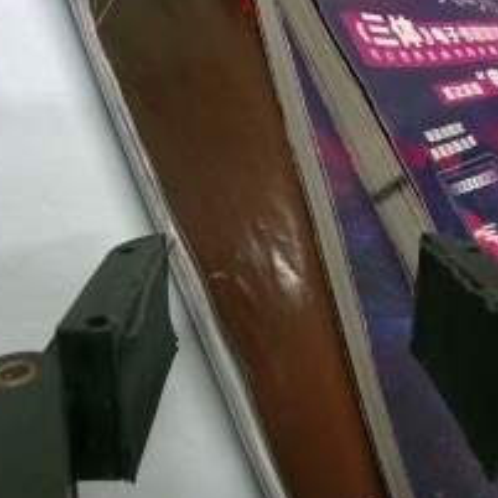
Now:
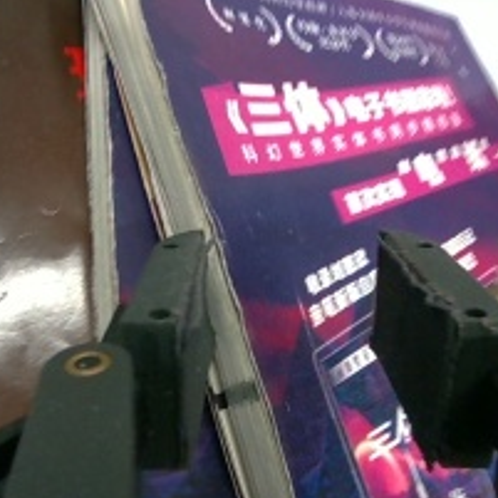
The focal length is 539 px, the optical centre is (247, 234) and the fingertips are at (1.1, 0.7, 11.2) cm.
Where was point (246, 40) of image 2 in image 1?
out of view
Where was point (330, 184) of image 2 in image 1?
[431, 80]
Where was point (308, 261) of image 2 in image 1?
[424, 122]
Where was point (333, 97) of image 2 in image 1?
[422, 26]
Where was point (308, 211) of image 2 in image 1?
[419, 94]
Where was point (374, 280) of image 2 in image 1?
[470, 142]
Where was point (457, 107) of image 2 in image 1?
out of view
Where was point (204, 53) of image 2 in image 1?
out of view
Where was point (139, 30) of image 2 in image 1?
out of view
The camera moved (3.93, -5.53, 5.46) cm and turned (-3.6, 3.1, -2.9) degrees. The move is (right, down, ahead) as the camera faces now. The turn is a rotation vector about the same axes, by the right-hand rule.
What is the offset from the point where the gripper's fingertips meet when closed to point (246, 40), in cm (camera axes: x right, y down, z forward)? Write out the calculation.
Same point in image 1: out of view, so can't triangulate
Depth ≈ 15.8 cm
Right of the camera = (x - centre x) × depth / focal length = (246 - 247) × 15.8 / 539 = 0.0 cm
Down from the camera = (y - centre y) × depth / focal length = (40 - 234) × 15.8 / 539 = -5.7 cm
From the fingertips = (right, down, depth) - fingertips = (0.0, -5.7, 15.8) - (1.1, 0.7, 11.2) = (-1.1, -6.4, 4.6) cm
Between the fingers? no
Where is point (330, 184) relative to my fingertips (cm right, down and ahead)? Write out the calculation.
Same point in image 1: (431, 80)
Lens distortion: small
Without the rotation = (431, 80) rotated by (3.6, -3.1, 2.9) degrees = (411, 55)
Shift in y = 55 - 184 = -129 px
Pixels from centre = 55 - 234 = -179 px
Depth = (focal length × move down - pixels from centre × move ahead) / shift = (539 × (-5.53) - (-179) × 5.46) / (-129) = (-2980.67 - (-977.34)) / (-129) = -2003.33 / (-129) = 15.5 cm
Right of the camera = (x - centre x) × depth / focal length = (330 - 247) × 15.5 / 539 = 2.4 cm
Down from the camera = (y - centre y) × depth / focal length = (184 - 234) × 15.5 / 539 = -1.4 cm
From the fingertips = (right, down, depth) - fingertips = (2.4, -1.4, 15.5) - (1.1, 0.7, 11.2) = (1.3, -2.1, 4.3) cm
Between the fingers? no
